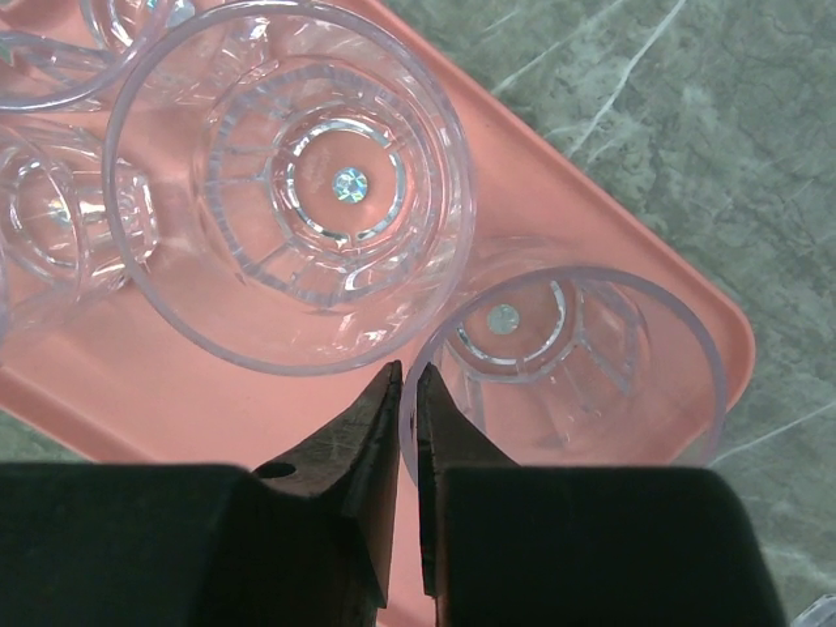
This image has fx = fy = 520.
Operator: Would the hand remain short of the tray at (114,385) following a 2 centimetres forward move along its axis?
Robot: Yes
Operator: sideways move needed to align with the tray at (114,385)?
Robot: Left by 0.134 metres
